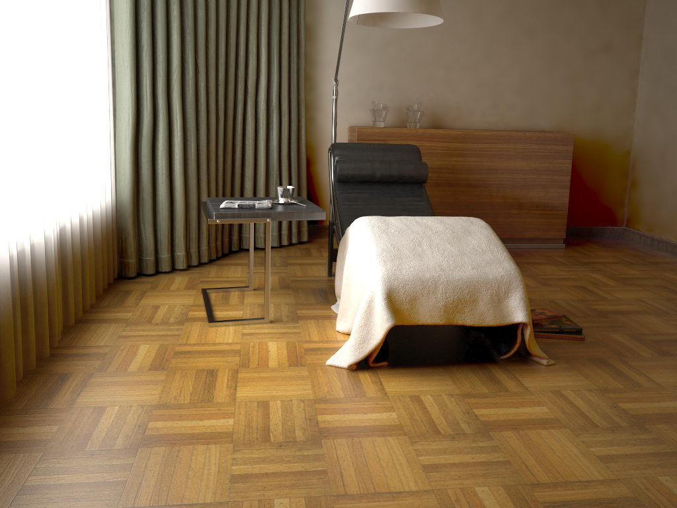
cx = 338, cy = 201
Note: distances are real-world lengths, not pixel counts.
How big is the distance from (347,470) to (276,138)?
2852mm

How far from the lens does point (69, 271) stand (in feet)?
8.06

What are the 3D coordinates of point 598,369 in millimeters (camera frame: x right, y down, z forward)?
(1023, 661, 2297)

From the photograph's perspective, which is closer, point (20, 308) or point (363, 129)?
point (20, 308)

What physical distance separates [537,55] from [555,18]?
1.07 feet

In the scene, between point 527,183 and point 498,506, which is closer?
point 498,506

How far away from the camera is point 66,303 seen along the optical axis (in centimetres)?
247

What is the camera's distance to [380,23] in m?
2.95

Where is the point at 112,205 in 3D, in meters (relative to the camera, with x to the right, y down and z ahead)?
(-1.23, 0.02, 3.17)

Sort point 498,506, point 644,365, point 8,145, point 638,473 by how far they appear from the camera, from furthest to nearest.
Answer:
point 644,365
point 8,145
point 638,473
point 498,506

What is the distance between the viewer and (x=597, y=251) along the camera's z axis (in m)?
4.48

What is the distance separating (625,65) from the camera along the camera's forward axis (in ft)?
16.0

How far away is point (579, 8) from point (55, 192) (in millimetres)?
4231

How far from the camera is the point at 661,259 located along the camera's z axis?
4277mm

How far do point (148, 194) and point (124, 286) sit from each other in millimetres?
532

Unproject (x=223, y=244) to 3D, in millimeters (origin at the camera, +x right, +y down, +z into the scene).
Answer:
(-778, 291, 3961)

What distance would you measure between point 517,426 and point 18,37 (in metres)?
2.04

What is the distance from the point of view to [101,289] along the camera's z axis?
9.57 feet

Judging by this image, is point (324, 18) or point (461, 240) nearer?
point (461, 240)

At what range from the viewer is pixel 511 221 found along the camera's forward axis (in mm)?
4462

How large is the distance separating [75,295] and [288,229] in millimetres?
1908

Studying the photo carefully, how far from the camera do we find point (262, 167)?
410 cm

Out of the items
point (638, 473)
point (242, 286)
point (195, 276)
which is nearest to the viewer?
point (638, 473)
